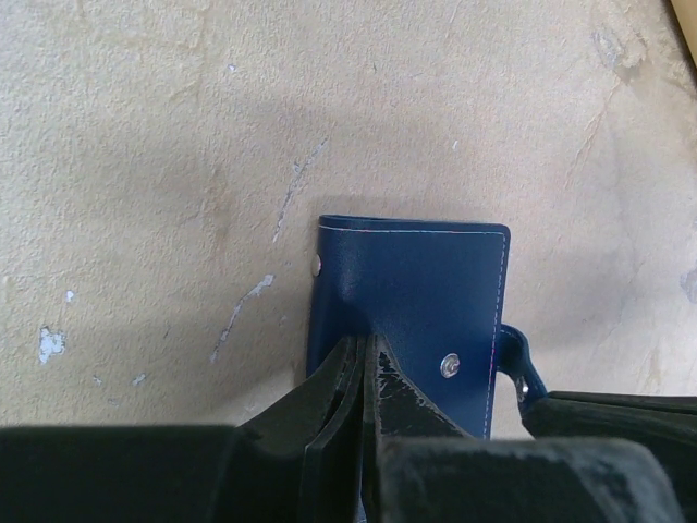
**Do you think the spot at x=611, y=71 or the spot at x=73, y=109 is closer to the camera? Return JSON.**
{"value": "spot at x=73, y=109"}

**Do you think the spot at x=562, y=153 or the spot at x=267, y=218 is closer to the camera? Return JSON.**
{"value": "spot at x=267, y=218"}

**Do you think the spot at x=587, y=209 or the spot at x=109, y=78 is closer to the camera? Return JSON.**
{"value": "spot at x=109, y=78"}

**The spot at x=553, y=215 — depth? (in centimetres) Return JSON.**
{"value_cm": 20.5}

